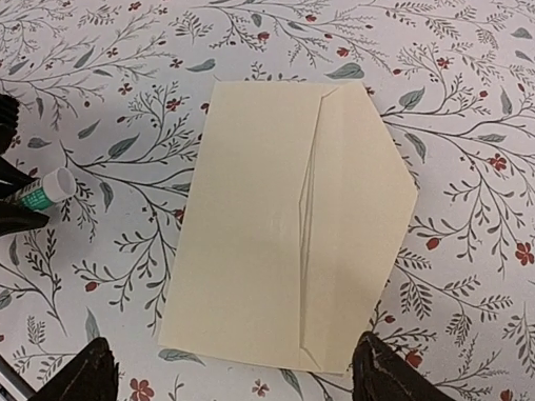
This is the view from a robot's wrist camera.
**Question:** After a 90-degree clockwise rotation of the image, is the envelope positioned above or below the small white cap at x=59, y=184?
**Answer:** below

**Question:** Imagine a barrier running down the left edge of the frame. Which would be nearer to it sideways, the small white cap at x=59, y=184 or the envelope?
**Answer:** the small white cap

